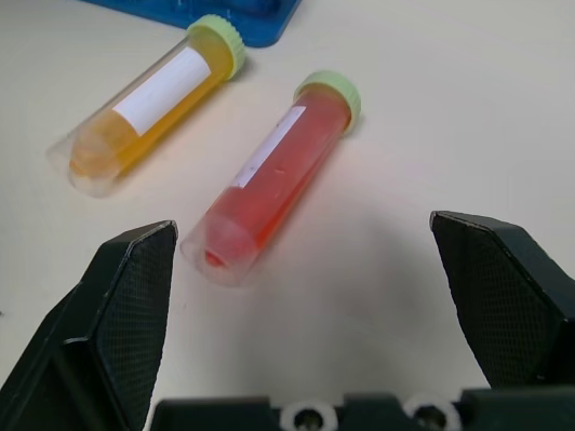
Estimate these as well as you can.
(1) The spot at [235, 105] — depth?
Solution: It's 222 millimetres away.
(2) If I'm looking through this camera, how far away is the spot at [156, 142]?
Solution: It's 203 millimetres away.
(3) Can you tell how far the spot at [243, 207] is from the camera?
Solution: Roughly 165 millimetres.
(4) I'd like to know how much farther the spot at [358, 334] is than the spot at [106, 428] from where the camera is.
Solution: 97 millimetres farther.
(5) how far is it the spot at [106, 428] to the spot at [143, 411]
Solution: ~8 millimetres
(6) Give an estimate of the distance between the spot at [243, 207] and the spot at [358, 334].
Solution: My estimate is 65 millimetres.
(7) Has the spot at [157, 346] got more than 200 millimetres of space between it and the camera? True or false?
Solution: False
